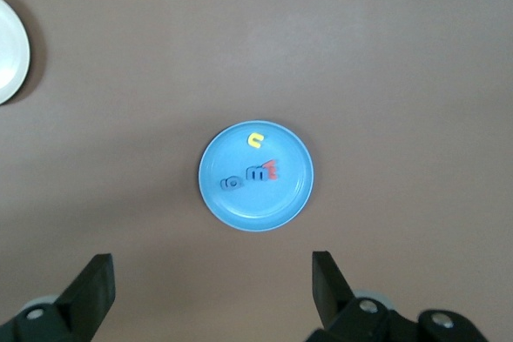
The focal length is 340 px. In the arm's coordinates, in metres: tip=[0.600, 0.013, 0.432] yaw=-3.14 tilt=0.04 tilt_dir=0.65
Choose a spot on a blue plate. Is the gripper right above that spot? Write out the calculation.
Blue plate: at (256, 168)
Where the gripper would land: (234, 134)
Offset right in the image ≈ 0.038 m
Offset up in the image ≈ -0.061 m
Image right, in the arm's axes = (cos(yaw), sin(yaw)) = (cos(-3.14), sin(-3.14)) = (-1.000, -0.002)
Image up, in the arm's axes = (-sin(yaw), cos(yaw)) = (0.002, -1.000)
Move = offset right × image right + offset up × image up = 0.038 × (-1.000, -0.002) + (-0.061) × (0.002, -1.000) = (-0.038, 0.061) m
Target = tip + move = (0.600, 0.013) + (-0.038, 0.061) = (0.562, 0.074) m
Length of the move = √((-0.038)² + 0.061²) = 0.072 m
Lined up (within 0.02 m)? 0.072 ≥ 0.02, so no
